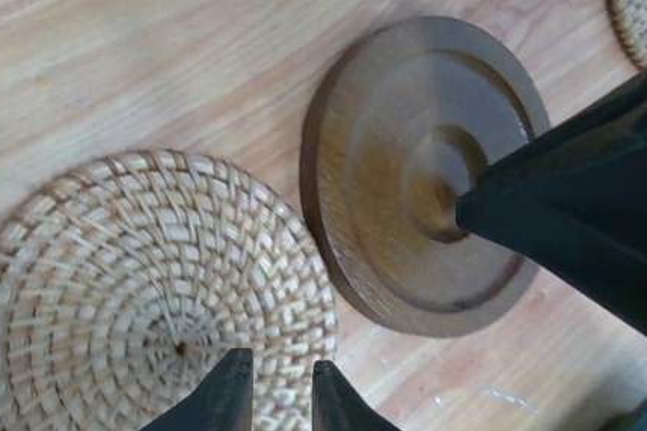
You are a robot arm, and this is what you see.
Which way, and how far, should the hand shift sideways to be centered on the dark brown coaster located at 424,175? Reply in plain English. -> Just about 1.9 inches right.
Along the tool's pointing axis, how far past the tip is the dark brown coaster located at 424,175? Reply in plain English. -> About 3.1 inches, forward only.
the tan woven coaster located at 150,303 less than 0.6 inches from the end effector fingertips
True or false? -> False
